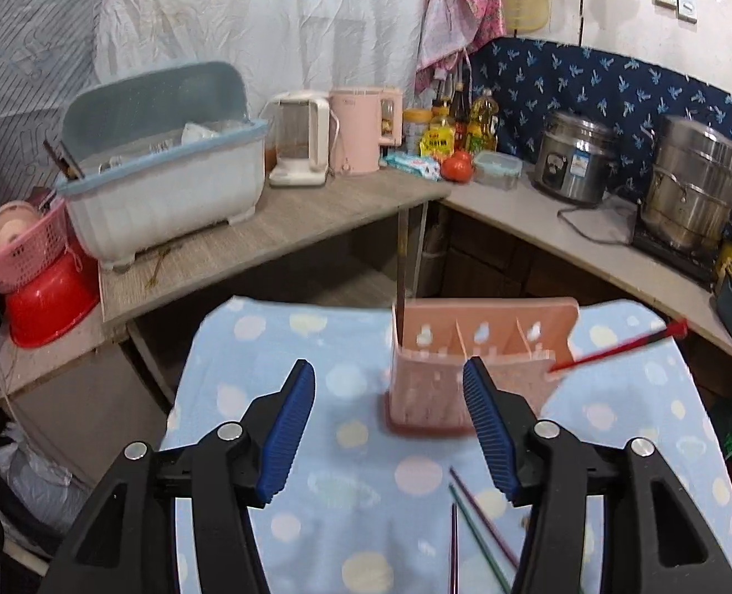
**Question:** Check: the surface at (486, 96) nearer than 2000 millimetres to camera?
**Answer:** Yes

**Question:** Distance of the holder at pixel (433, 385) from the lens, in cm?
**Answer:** Estimated at 28.4 centimetres.

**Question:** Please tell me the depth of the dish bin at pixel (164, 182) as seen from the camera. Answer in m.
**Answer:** 0.460 metres from the camera.

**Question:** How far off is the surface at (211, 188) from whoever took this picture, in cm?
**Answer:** 53.2 centimetres, roughly.

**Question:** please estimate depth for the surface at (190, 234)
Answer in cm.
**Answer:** It's 58.3 centimetres away.

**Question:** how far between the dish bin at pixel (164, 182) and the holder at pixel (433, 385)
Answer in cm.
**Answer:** It's about 49.5 centimetres.

